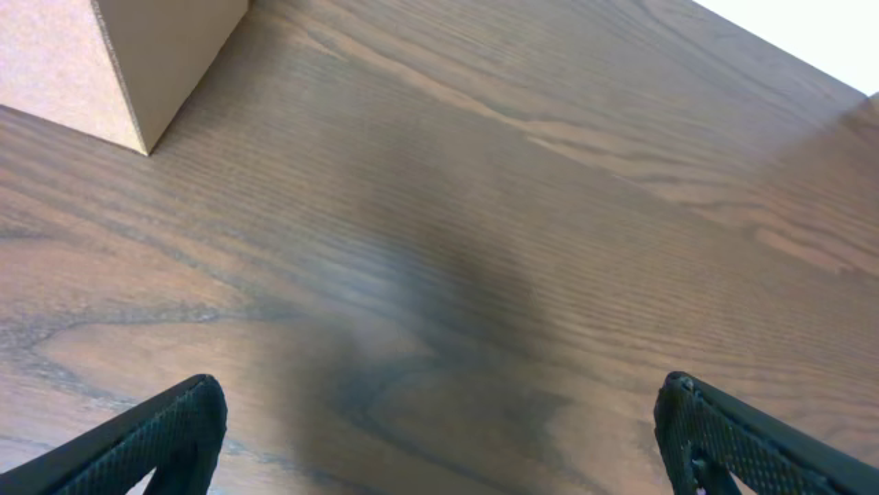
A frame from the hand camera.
Checking alignment with the tan box at (105, 59): does the arm go left or right? Answer: left
please estimate depth for the tan box at (105, 59)
Give it in inches. Number only. Answer: 7.0
My hand camera: how far up or down to the tan box at (105, 59) from my aim? Give it in inches. Number only. Use signs: + is up. Answer: 2.6
